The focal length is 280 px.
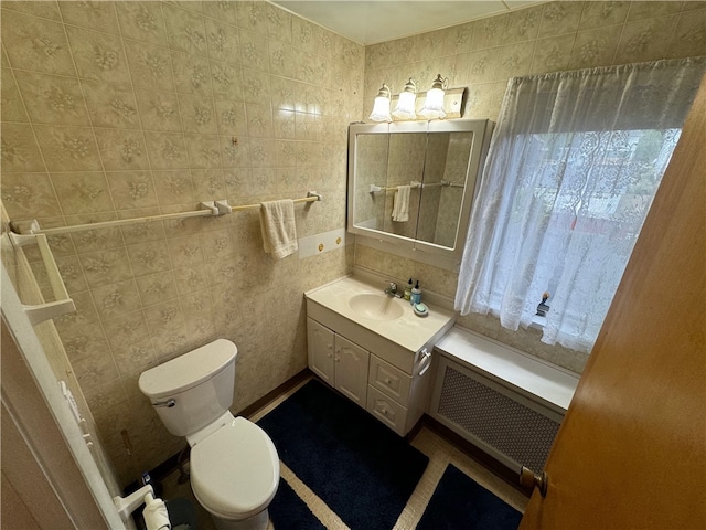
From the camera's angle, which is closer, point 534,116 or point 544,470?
point 544,470

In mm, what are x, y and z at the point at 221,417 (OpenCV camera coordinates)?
(-684, 793, 1458)

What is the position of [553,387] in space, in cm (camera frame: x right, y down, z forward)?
(97, 59, 136)

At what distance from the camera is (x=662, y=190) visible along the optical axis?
1.88 feet

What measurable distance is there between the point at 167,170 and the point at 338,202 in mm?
1031

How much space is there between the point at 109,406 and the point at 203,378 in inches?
16.7

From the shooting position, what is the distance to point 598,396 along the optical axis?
1.89 ft

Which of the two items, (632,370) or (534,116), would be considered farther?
(534,116)

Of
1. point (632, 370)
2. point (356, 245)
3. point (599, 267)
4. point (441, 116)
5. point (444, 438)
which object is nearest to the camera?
point (632, 370)

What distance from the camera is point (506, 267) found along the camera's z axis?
1438mm

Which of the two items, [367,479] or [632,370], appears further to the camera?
[367,479]

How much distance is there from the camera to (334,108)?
1722 mm

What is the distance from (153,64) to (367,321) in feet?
4.98

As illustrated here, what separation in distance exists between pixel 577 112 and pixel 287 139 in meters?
1.33

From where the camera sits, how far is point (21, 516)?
0.30m

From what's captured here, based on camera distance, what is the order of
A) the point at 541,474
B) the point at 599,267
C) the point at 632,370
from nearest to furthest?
the point at 632,370 → the point at 541,474 → the point at 599,267

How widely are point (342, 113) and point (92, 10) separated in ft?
3.84

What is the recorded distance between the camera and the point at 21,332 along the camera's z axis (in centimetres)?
34

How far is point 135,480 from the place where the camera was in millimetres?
1475

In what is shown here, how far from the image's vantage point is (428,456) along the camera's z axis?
1.70 m

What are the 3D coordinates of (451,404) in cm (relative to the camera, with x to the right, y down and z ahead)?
(60, 85, 171)

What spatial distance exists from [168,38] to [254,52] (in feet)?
1.19

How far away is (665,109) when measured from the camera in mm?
966
